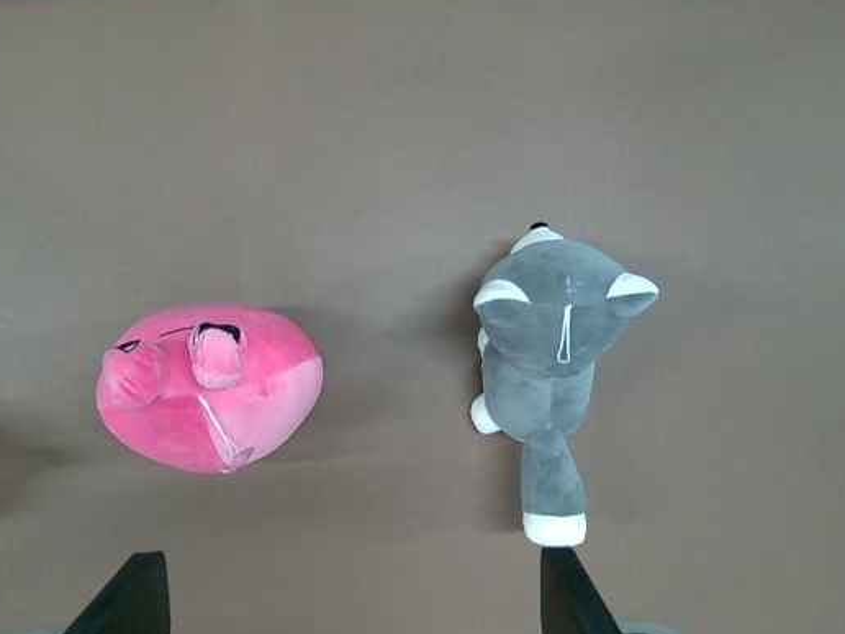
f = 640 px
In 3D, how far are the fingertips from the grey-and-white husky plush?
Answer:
The gap is 34.9 cm.
